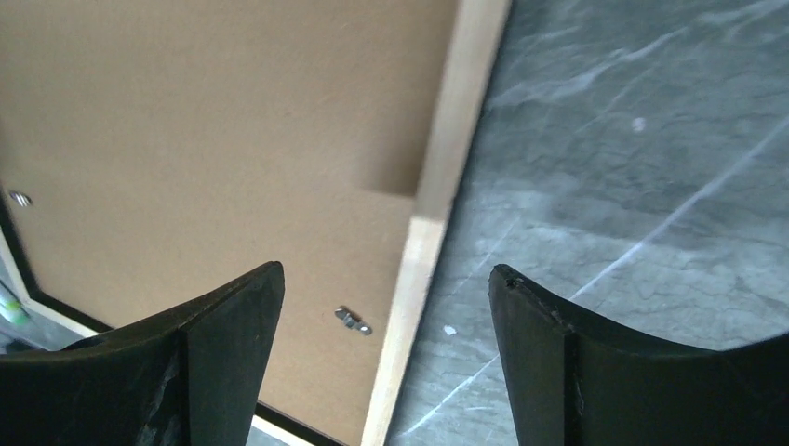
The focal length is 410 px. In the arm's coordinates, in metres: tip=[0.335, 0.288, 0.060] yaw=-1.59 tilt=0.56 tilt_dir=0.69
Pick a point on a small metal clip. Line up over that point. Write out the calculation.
Small metal clip: pixel (352, 321)
Going straight down, the gripper lands at: (423, 225)
Offset right in the image ≈ -0.045 m
Offset up in the image ≈ -0.073 m
Image right, in the arm's axes = (cos(yaw), sin(yaw)) = (cos(-1.59), sin(-1.59)) = (-0.019, -1.000)
Image up, in the arm's axes = (-sin(yaw), cos(yaw)) = (1.000, -0.019)
Move = offset right × image right + offset up × image up = -0.045 × (-0.019, -1.000) + (-0.073) × (1.000, -0.019) = (-0.072, 0.046) m
New position = tip + move = (0.335, 0.288) + (-0.072, 0.046) = (0.263, 0.334) m
Distance to move = √((-0.072)² + 0.046²) = 0.085 m
Lined up already (within 0.02 m)? 0.085 ≥ 0.02, so no
